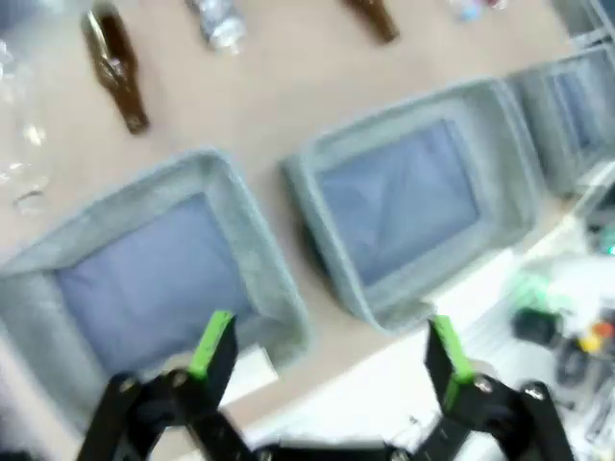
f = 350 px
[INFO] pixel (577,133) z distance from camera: 0.517 m
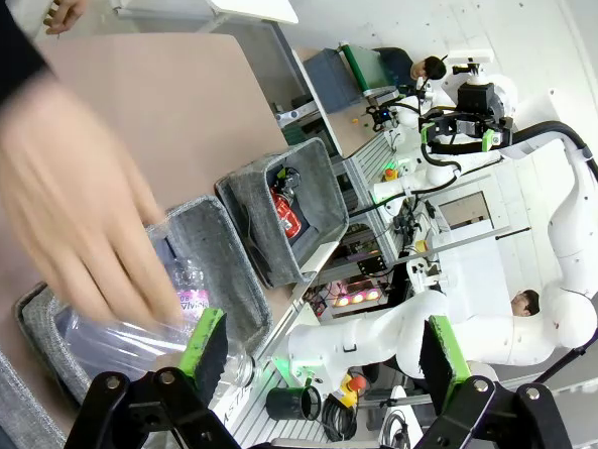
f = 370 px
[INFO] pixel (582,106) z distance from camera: 2.090 m
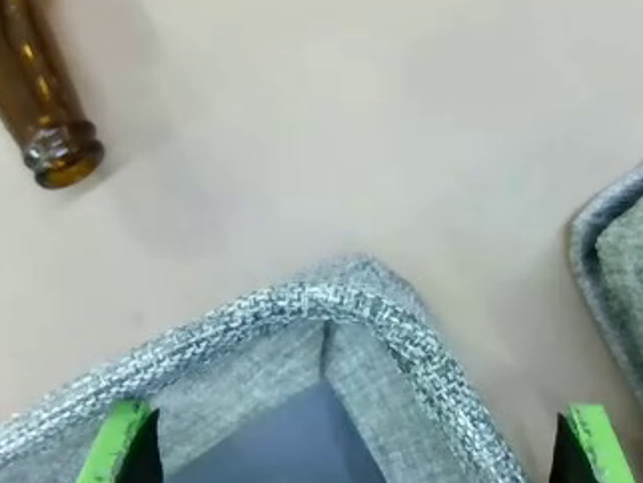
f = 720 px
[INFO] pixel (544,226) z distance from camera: 0.233 m
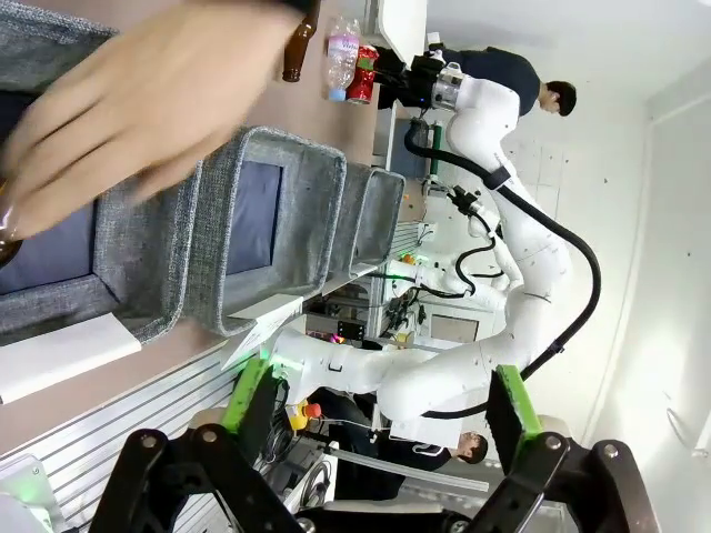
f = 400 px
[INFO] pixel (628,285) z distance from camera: 2.625 m
